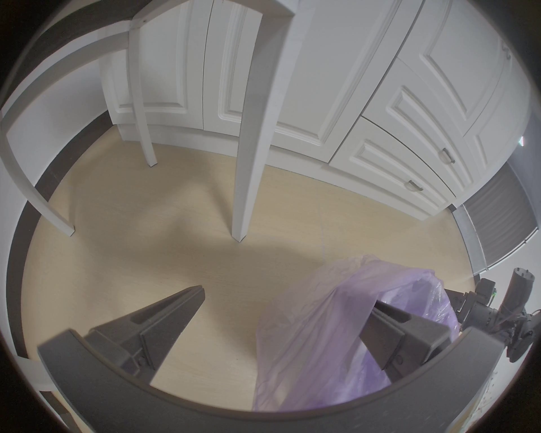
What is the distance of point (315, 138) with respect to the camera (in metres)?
0.38

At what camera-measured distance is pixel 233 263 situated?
0.30 meters

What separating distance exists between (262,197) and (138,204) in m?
0.34

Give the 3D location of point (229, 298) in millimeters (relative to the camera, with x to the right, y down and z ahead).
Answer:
(-81, 159, 258)

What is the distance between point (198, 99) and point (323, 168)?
0.43 metres

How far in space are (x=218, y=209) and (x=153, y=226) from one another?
6.45 inches

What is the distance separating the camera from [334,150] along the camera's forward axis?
0.40 meters

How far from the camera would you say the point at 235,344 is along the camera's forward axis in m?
0.21

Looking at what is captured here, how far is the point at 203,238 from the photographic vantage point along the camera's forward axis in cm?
30.7

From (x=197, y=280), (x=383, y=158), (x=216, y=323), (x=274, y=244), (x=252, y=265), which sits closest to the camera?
(x=216, y=323)

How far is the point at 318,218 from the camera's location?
0.42 m

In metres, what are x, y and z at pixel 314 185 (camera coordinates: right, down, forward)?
(0.156, -0.114, 0.500)

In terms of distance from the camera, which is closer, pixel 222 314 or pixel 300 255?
pixel 222 314

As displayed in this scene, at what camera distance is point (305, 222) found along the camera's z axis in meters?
0.40

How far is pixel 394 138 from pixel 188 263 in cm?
63.1

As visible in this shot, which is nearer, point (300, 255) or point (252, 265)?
point (252, 265)

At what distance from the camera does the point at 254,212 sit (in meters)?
0.38

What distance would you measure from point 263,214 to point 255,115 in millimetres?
286

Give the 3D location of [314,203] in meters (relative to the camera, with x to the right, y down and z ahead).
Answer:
(0.137, -0.042, 0.449)

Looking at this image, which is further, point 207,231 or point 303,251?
point 303,251

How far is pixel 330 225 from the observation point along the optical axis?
1.383 feet

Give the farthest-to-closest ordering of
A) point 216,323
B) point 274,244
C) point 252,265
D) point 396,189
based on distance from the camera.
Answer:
point 396,189, point 274,244, point 252,265, point 216,323

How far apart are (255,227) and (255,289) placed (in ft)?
0.47
